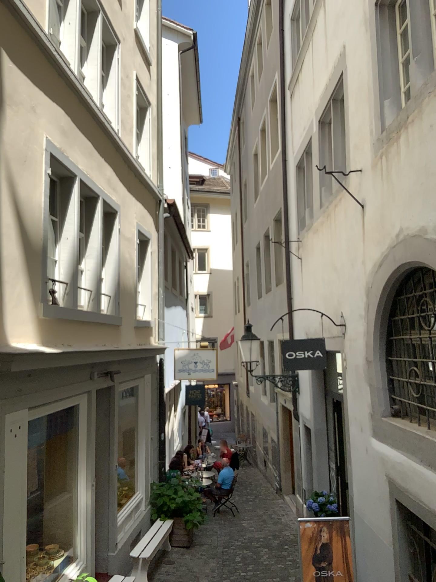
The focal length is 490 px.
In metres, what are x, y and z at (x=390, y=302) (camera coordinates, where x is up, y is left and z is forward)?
(-0.13, -1.68, 4.78)

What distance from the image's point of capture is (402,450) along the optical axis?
4.53 m

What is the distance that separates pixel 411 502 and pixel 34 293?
13.0 feet

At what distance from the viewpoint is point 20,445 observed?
13.4ft

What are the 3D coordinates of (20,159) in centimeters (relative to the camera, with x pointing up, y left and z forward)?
(115, 176, 433)

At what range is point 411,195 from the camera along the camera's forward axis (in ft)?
13.5

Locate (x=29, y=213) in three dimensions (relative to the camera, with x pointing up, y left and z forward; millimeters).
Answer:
(686, 1720, 4434)

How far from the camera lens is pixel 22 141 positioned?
14.4 ft

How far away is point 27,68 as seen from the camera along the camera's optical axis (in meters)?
4.82

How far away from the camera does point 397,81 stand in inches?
173

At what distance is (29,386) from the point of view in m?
4.34

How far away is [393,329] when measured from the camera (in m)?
4.79

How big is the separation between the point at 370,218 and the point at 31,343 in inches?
137

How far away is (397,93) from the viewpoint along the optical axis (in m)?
4.38
